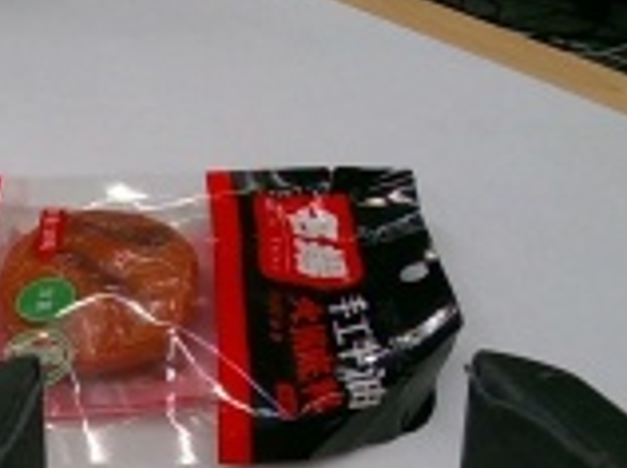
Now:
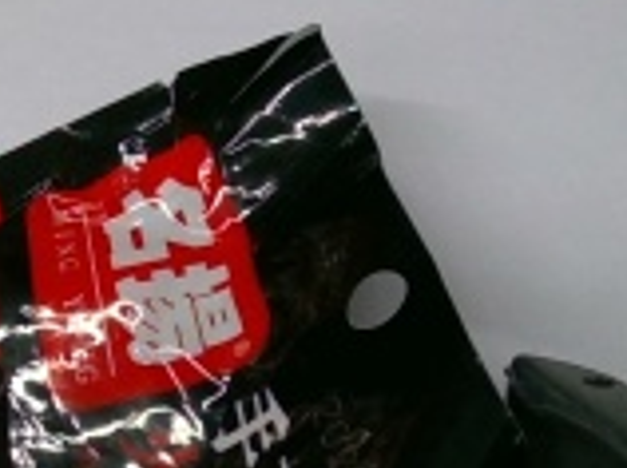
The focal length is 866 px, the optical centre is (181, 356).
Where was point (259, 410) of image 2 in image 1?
[353, 300]
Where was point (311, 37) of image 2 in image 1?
[407, 172]
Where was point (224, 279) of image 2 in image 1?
[341, 254]
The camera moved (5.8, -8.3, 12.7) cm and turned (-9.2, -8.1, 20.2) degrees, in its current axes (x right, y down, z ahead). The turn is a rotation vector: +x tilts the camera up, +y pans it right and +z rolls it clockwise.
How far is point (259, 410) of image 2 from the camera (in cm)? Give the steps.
Same point in image 1: (353, 300)
Lens distortion: small
With the camera's turn undone = (353, 300) rotated by (9.2, 8.1, -20.2) degrees = (432, 73)
Disparity in y = 73 - 410 = -337 px
Pixels from centre = 73 - 356 = -283 px
Depth = (focal length * move down - pixels from centre * move ahead) / disparity = (866 * (-8.3) - (-283) * 12.7) / (-337) = (-7187.8 - (-3594.1)) / (-337) = -3593.7 / (-337) = 10.7 cm
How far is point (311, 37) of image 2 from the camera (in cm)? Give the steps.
Same point in image 1: (407, 172)
Lens distortion: small
With the camera's turn undone = (407, 172) rotated by (9.2, 8.1, -20.2) degrees = (445, -87)
Disparity in x = 445 - 311 = 134 px
Pixels from centre = 445 - 181 = 264 px
Depth = (focal length * move right - pixels from centre * move ahead) / disparity = (866 * 5.8 - 264 * 12.7) / 134 = (5022.8 - 3352.8) / 134 = 1670 / 134 = 12.5 cm
